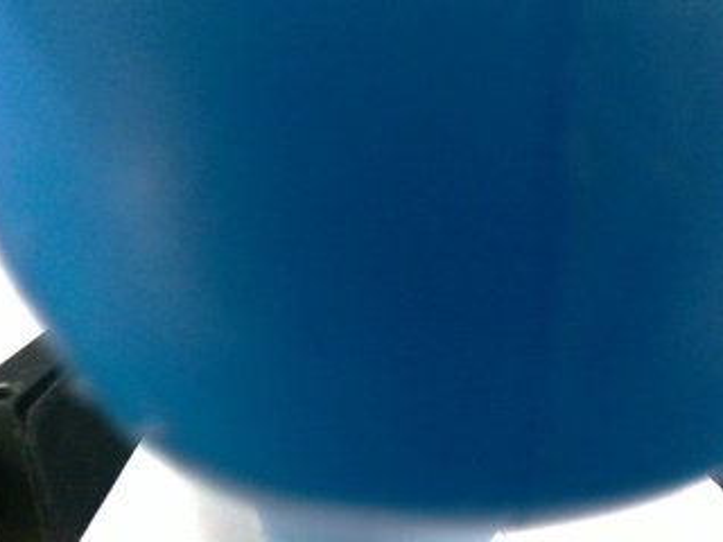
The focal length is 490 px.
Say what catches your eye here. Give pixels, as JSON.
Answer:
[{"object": "bottle", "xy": [419, 226]}]

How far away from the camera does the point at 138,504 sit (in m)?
0.144

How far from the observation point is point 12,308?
7.24 inches

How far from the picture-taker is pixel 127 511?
0.469 ft

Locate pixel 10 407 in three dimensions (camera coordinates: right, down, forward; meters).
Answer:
(-0.042, 0.016, 0.057)

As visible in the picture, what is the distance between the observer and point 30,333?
17.8cm

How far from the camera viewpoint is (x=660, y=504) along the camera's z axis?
0.144m

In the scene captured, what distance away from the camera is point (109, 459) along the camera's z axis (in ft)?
0.241

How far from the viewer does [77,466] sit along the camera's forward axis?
0.218ft

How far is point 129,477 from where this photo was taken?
0.489ft
